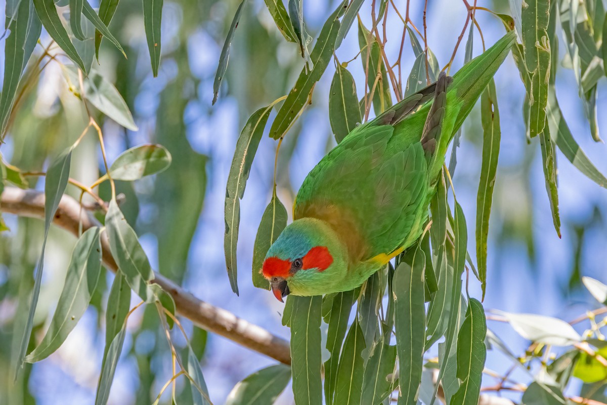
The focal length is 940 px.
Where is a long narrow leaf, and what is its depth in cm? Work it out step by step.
Location: (49, 209)
Edge pixels: (20, 365), (64, 151)
Apparent size = √((64 - 20)² + (365 - 151)²) = 218 px
Actual size ≈ 13.0 cm
Distance from the camera = focal length · actual size / apparent size = 940 · 13.0 / 218 = 56.1 cm
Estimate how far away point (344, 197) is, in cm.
53.5
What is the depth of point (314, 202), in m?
0.545
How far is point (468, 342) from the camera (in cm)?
51.2
